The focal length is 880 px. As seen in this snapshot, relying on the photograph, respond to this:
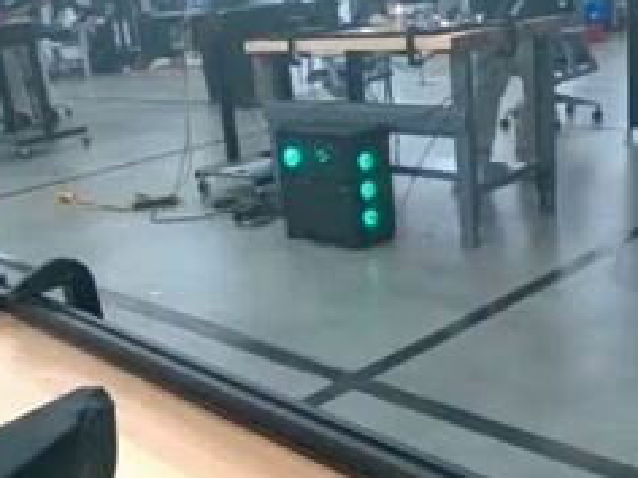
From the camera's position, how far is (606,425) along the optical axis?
200.1cm

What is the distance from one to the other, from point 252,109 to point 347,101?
115.3cm

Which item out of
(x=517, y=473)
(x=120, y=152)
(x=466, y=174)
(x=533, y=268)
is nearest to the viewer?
(x=517, y=473)

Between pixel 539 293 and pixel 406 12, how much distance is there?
1268mm

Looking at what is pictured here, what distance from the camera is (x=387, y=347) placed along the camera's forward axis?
255.6 cm

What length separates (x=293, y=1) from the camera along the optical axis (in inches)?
142.48

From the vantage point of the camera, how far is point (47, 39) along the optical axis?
5.101m

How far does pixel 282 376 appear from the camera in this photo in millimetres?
2450

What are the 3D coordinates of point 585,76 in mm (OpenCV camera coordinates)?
(1612, -973, 5293)

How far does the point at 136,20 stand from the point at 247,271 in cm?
238.5

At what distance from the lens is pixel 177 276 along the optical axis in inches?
133.76

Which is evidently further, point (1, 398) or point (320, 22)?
point (320, 22)

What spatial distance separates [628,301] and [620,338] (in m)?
0.288

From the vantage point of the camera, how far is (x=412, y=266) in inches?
126.40

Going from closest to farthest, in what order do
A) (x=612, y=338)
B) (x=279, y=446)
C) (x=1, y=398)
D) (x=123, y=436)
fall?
1. (x=279, y=446)
2. (x=123, y=436)
3. (x=1, y=398)
4. (x=612, y=338)

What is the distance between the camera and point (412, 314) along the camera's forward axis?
2.789m

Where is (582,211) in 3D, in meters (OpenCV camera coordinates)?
(1.108, -0.110, 3.642)

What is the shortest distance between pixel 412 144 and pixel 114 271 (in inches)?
57.98

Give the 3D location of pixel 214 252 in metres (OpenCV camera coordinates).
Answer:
(-0.425, 0.061, 3.650)

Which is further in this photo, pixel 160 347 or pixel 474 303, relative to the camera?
pixel 474 303

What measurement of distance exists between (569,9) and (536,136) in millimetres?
505

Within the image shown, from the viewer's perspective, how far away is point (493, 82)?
11.247 feet
